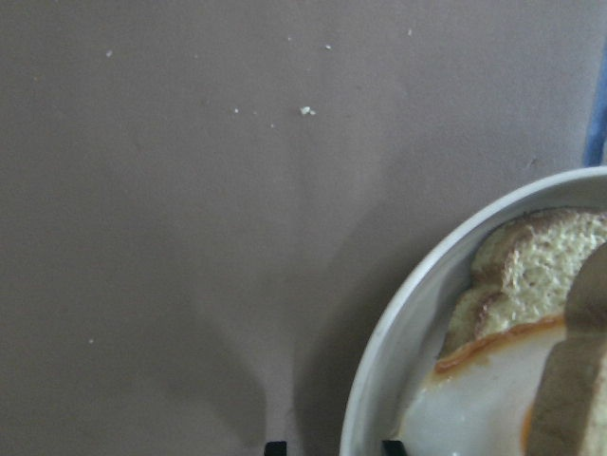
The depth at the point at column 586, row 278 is five inches.
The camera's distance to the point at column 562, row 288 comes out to six inches.
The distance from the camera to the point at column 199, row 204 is six inches.
